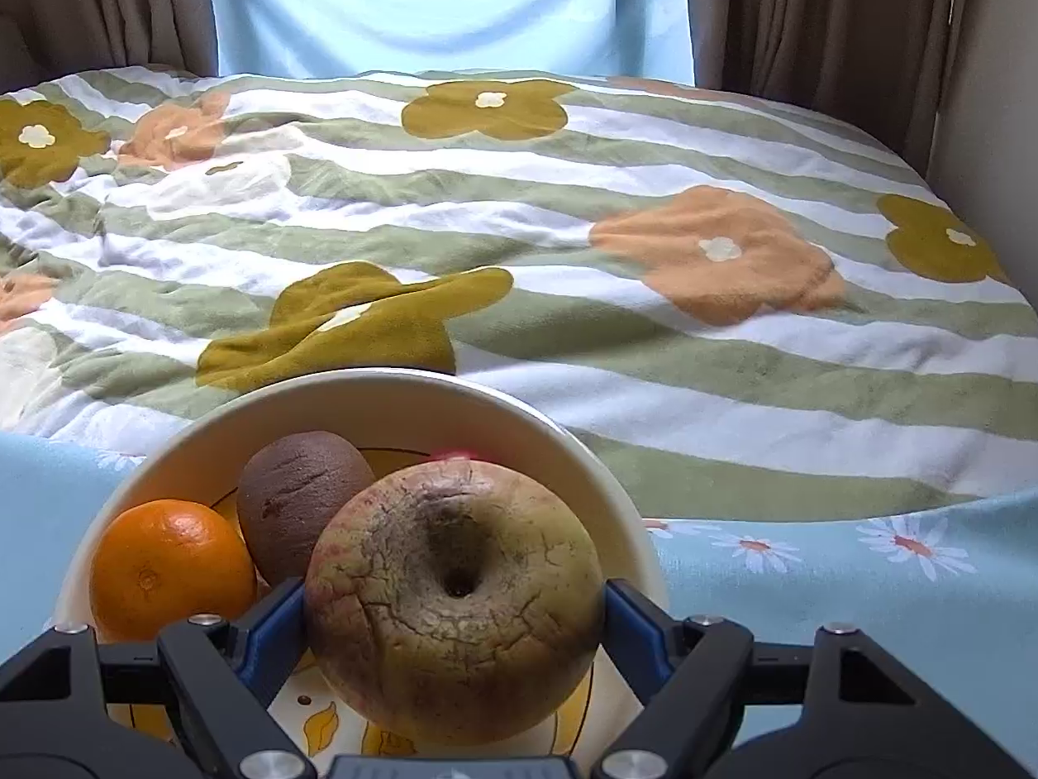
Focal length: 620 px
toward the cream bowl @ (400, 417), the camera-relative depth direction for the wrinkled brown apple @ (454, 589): farther
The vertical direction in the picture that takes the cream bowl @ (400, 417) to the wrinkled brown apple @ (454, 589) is down.
